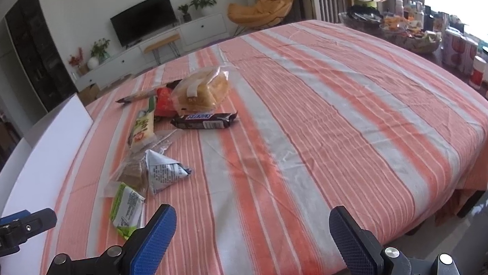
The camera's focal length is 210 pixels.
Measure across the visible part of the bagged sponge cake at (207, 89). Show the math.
Physical size: about 9.9 cm
Edges: (171, 93), (229, 87)
Apparent size = sqrt((229 - 171)^2 + (93 - 87)^2) = 58 px
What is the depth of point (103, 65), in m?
2.261
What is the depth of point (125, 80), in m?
2.282
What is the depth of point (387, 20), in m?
0.589
